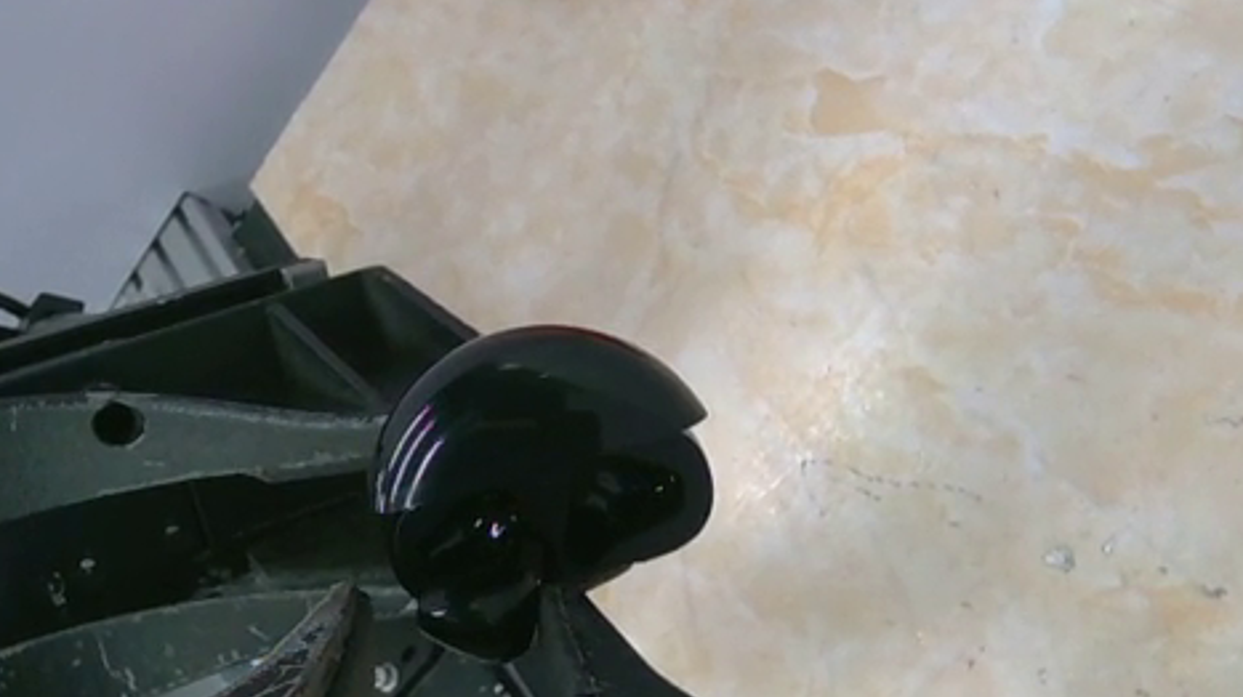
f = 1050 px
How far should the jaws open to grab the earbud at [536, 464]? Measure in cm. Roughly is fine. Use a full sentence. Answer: For the earbud at [536, 464], the width is 5 cm.
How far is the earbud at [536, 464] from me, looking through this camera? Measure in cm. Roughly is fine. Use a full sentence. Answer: The estimated depth of the earbud at [536, 464] from the camera is 14 cm.
